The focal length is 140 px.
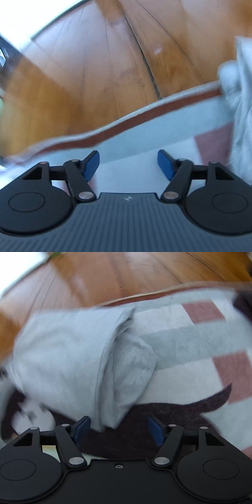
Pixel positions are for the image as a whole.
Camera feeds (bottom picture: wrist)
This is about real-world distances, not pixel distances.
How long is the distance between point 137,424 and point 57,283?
54.0 centimetres

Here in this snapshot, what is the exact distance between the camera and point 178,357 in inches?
7.41

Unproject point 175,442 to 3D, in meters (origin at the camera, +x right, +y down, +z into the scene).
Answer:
(0.027, 0.035, 0.072)

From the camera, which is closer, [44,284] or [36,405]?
[36,405]

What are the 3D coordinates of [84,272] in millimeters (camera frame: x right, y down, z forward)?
(-132, -358, 383)

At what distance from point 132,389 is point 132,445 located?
0.226 ft

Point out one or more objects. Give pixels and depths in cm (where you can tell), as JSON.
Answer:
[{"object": "checked rug", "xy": [208, 345], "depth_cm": 18.4}, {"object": "grey shirt", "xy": [74, 360]}]

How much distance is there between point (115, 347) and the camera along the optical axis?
0.644ft

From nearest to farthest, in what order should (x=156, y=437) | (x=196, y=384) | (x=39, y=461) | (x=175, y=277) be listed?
(x=39, y=461) → (x=156, y=437) → (x=196, y=384) → (x=175, y=277)

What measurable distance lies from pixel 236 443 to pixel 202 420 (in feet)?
0.185

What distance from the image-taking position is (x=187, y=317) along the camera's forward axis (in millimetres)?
210

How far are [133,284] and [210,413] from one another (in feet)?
0.961

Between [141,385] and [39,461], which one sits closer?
[39,461]

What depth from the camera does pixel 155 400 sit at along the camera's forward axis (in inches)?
6.87

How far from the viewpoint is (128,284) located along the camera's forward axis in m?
0.285

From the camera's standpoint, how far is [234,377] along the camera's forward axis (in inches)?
6.20

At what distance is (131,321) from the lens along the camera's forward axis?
0.764ft

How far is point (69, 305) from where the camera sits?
1.018 ft
